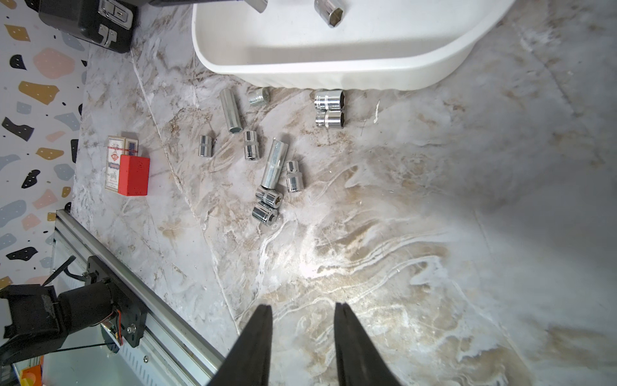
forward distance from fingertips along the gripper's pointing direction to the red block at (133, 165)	25.4 cm
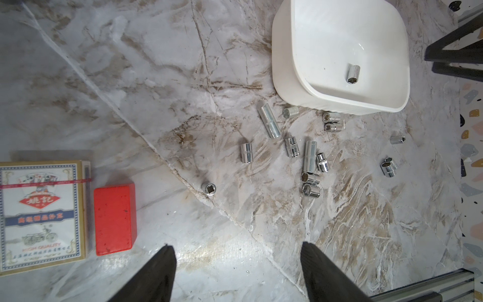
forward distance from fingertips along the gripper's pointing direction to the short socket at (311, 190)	14.9 cm
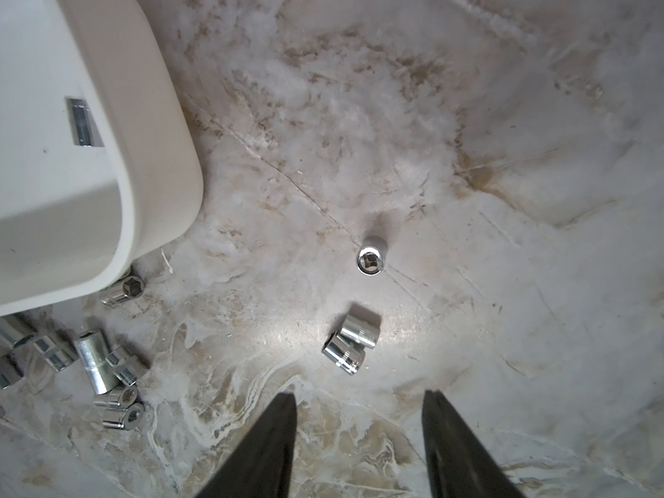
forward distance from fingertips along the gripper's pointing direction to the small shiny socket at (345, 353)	7.2 cm
